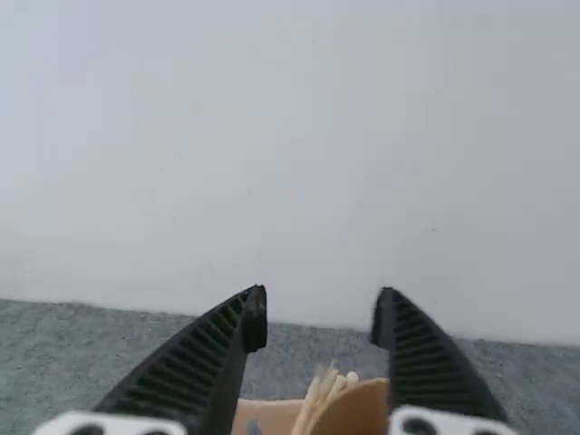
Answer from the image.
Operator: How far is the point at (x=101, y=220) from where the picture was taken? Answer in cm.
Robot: About 43.9 cm.
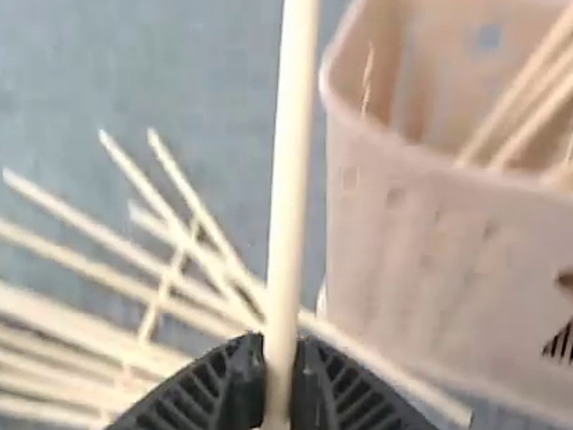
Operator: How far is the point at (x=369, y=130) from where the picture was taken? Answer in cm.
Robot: About 16.6 cm.
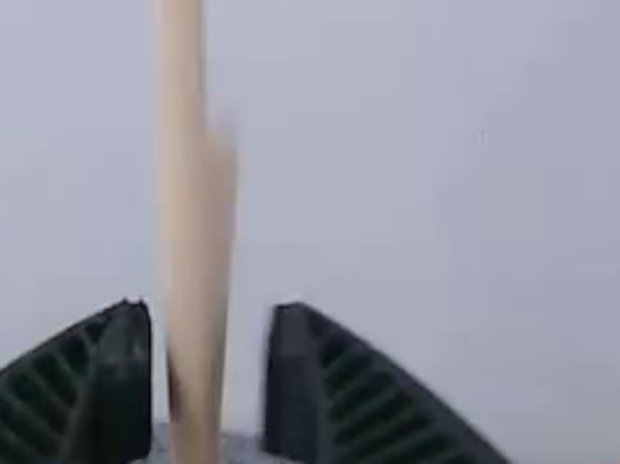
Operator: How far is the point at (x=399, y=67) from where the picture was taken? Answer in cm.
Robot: About 34.9 cm.
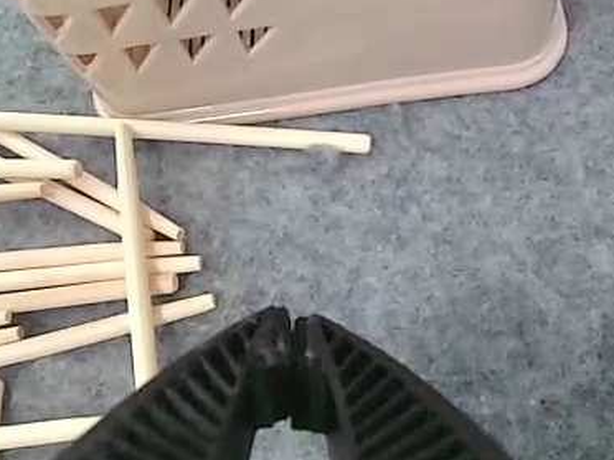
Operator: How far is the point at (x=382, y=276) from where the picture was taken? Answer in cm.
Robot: About 19.5 cm.
